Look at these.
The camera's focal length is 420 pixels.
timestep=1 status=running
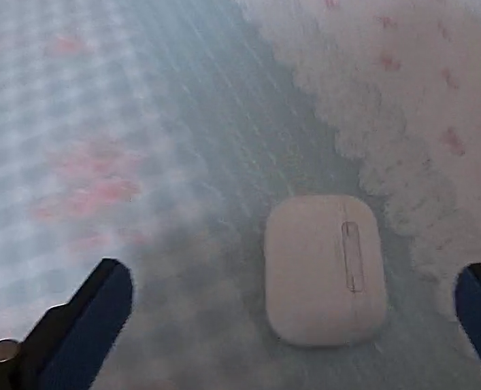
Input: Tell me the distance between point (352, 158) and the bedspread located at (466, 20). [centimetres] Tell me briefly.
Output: Around 17.2 cm, point to point.
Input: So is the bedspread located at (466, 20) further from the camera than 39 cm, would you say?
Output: No
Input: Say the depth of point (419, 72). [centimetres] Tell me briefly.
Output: Roughly 24.8 cm from the viewpoint.
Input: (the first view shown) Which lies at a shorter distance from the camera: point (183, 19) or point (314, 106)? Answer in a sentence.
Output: Point (314, 106) is closer.
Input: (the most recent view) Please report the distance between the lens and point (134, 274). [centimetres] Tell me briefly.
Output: Roughly 18.3 cm from the viewpoint.
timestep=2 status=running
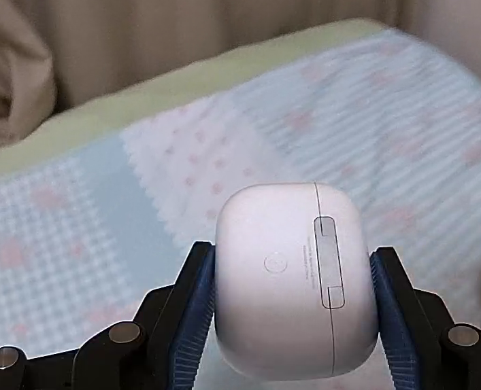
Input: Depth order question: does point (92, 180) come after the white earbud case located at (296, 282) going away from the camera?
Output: Yes
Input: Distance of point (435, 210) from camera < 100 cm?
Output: Yes
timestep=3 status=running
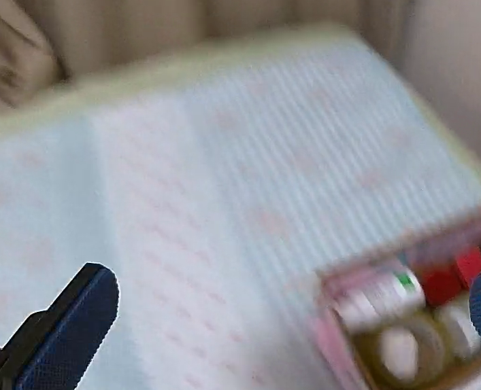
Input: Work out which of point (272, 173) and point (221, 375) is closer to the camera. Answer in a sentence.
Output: Point (221, 375) sits closer.
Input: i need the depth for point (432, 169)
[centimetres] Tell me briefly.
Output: Somewhere near 69.3 cm.
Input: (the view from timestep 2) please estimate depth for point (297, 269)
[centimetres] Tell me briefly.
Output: 11.5 cm or so.
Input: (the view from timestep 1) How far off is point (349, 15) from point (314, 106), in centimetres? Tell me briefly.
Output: Looks like 9.2 cm.
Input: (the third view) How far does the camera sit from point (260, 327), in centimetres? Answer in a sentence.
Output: I'd estimate 55.9 cm.
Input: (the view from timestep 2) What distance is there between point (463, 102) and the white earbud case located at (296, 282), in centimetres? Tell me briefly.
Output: Straight line: 64.8 cm.
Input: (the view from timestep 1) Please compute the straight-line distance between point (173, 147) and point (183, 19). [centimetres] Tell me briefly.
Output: Around 10.8 cm, point to point.
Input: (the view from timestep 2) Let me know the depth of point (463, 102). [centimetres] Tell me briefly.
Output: 62.2 cm or so.
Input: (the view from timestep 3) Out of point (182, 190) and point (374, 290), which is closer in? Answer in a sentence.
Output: The nearer one is point (374, 290).
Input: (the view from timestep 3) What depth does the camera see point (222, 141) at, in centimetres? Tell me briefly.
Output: About 75.6 cm.
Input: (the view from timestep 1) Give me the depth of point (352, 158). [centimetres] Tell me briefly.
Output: 21.5 cm.
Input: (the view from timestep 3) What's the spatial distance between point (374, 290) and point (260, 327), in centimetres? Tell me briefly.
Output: Straight line: 16.7 cm.
